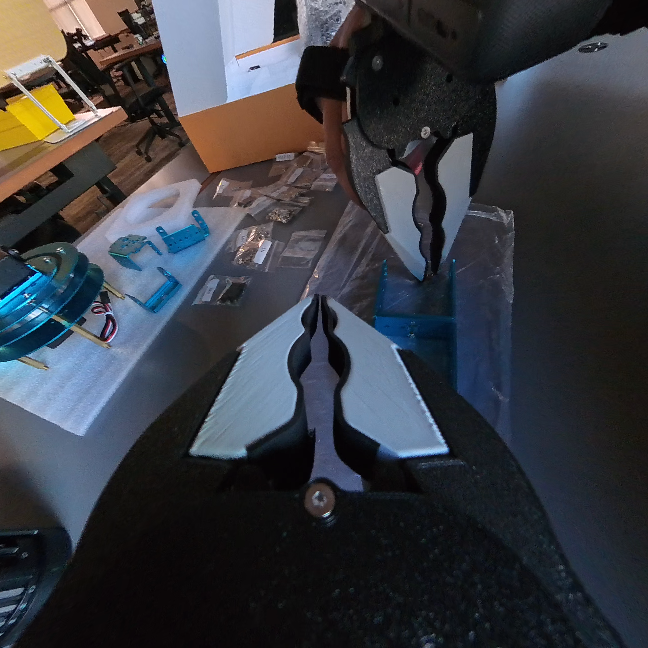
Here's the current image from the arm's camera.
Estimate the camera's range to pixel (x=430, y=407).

About 7.5 cm.

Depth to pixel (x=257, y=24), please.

About 54.9 cm.

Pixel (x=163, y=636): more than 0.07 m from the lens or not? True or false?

False.

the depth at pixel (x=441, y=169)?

About 17.6 cm.

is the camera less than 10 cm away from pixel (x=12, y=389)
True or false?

False.

